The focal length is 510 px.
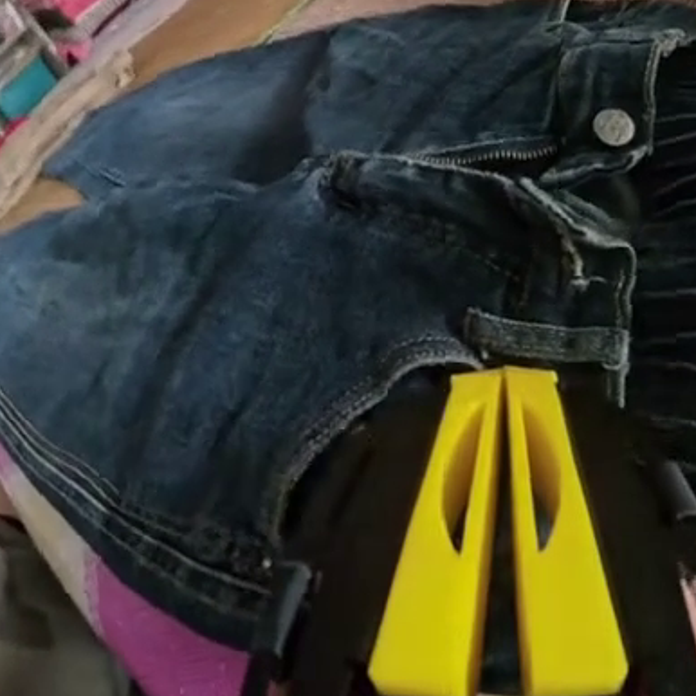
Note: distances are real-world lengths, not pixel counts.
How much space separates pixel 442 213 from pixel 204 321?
179 mm

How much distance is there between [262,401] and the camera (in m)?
0.294

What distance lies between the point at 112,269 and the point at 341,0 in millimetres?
495

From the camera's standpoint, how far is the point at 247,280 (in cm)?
36.0

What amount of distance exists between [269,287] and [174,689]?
0.251 metres

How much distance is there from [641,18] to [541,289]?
26.9 centimetres

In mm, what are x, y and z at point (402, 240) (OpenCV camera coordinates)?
(30, -63, 301)

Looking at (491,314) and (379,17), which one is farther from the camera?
(379,17)

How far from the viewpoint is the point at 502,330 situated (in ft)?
0.792

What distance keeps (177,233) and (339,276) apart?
211mm

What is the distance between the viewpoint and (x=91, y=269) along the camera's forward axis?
531 millimetres

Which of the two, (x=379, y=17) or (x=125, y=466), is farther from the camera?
(x=379, y=17)

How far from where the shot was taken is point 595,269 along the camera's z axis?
22.7cm

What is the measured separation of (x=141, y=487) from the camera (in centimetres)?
31.3

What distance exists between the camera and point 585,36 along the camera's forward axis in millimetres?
314

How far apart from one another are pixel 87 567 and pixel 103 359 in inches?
6.27

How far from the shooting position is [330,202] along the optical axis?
351mm

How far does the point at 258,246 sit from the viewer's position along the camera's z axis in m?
0.374

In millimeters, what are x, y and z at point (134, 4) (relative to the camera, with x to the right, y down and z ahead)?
(-1332, -1885, 2532)

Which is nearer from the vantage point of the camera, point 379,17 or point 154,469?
point 154,469

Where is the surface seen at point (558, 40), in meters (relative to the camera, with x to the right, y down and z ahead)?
(0.142, -0.237, 0.331)
